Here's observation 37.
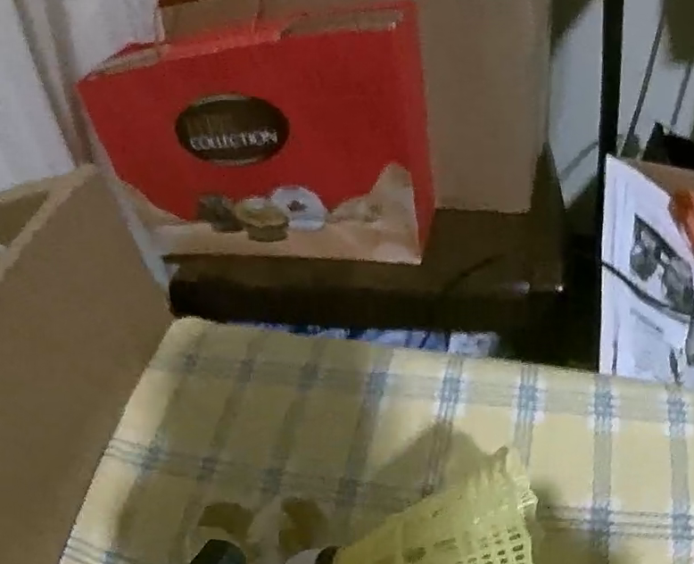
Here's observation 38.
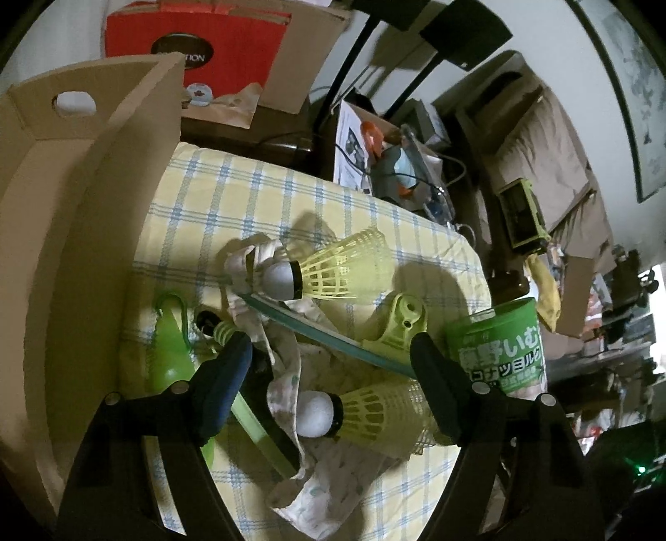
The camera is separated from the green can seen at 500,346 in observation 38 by 164mm.
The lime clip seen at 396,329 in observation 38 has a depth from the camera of 205mm.
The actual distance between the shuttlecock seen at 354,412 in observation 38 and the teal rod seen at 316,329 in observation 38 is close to 52mm.
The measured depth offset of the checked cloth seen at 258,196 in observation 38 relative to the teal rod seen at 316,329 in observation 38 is 56mm.
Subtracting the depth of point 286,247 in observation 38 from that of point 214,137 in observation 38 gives 209mm.
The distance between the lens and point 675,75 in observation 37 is 718mm.
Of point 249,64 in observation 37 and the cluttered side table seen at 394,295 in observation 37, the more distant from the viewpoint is the cluttered side table seen at 394,295 in observation 37.
